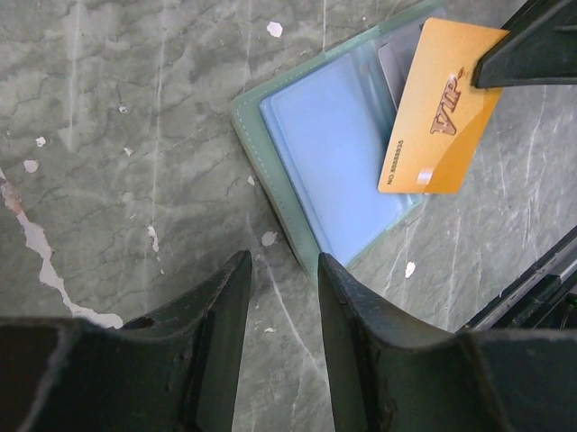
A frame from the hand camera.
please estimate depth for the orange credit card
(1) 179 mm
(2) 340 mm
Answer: 1
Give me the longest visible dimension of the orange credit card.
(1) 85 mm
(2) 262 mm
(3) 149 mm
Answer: 1
